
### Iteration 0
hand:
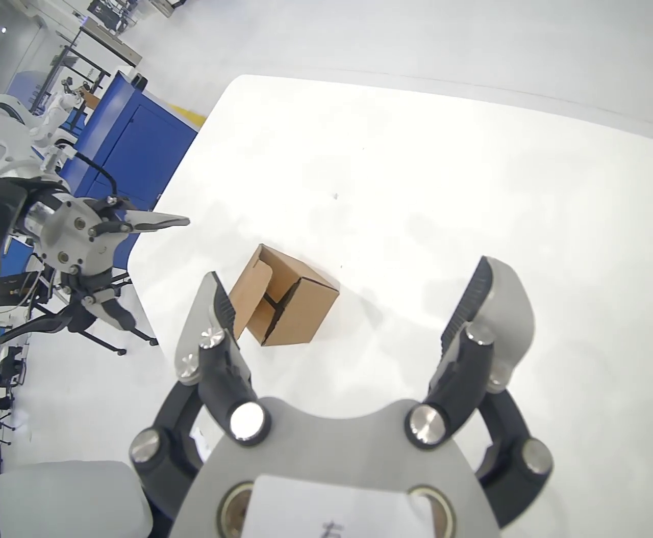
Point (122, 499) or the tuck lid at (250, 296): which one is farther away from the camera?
Point (122, 499).

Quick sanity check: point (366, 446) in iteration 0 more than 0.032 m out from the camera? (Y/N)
Y.


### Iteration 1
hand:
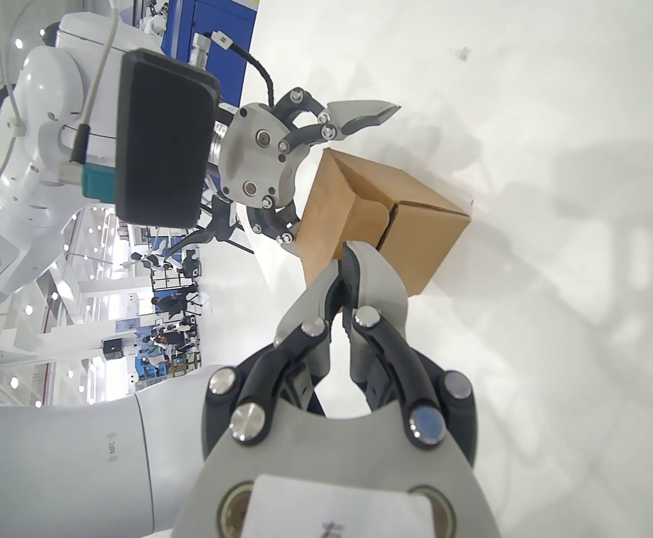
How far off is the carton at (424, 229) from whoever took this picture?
0.158 m.

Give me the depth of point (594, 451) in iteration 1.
0.122 m.


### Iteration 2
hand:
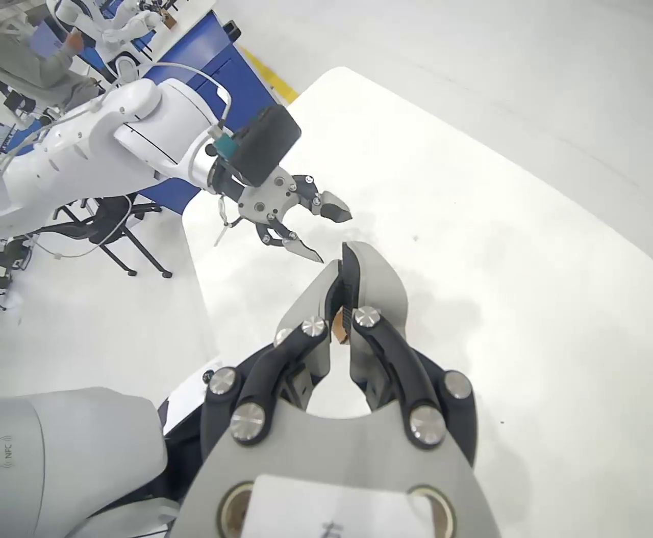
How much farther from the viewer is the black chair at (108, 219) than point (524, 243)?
1.212 m.

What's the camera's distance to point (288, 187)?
0.291 m.

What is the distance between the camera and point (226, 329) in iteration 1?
3.548 m.

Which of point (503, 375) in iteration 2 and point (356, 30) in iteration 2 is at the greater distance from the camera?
Point (356, 30) in iteration 2.

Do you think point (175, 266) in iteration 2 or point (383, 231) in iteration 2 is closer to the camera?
Point (383, 231) in iteration 2.

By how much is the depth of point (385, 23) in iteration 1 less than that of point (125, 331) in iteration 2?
1.553 m.

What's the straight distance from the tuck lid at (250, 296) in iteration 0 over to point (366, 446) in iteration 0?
0.217 m.

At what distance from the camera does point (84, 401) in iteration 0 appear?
1.979 m.

